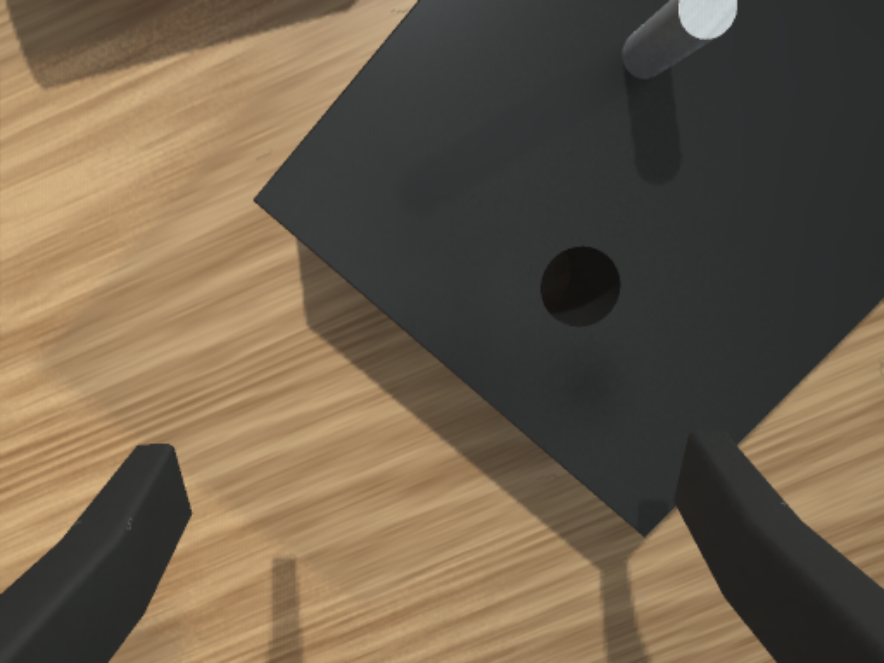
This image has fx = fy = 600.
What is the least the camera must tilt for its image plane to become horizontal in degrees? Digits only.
10
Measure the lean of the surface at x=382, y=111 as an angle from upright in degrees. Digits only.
90
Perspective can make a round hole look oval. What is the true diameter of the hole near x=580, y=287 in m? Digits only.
0.018
